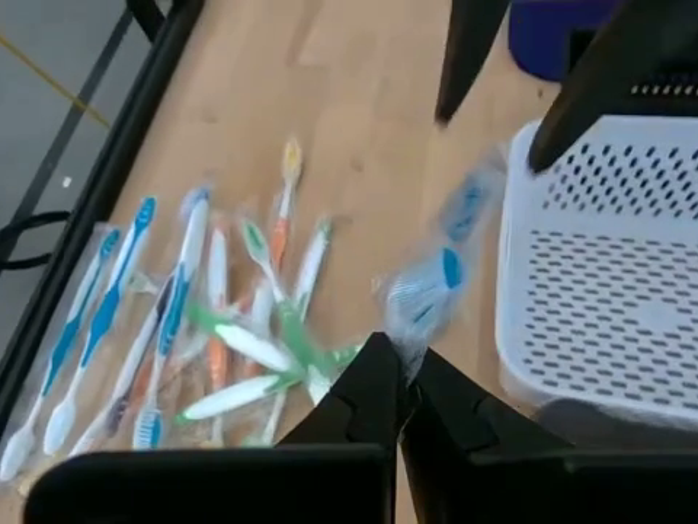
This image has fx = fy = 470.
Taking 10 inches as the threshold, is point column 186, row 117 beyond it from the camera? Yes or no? yes
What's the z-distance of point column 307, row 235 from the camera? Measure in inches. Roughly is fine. 13 inches
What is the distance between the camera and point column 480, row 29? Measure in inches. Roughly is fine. 4 inches
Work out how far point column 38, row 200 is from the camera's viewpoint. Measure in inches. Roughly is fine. 61 inches
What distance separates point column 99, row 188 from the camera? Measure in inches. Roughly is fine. 15 inches
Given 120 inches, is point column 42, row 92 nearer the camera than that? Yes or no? yes
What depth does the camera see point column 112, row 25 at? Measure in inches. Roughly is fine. 75 inches
